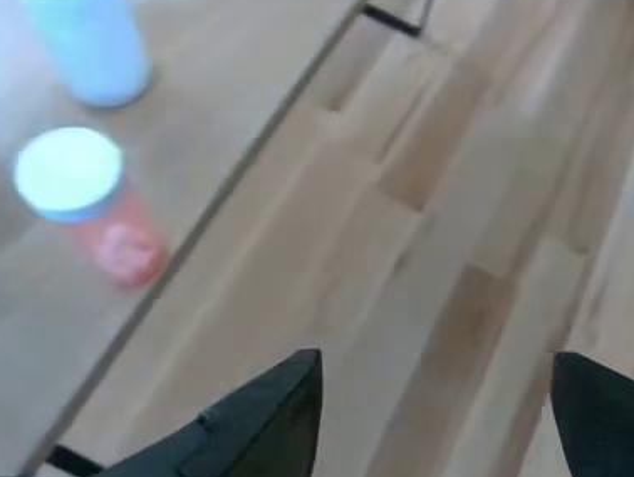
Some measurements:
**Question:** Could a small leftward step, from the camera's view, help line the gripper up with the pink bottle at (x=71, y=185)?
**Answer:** yes

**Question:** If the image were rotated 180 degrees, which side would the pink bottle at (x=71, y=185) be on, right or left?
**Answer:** right

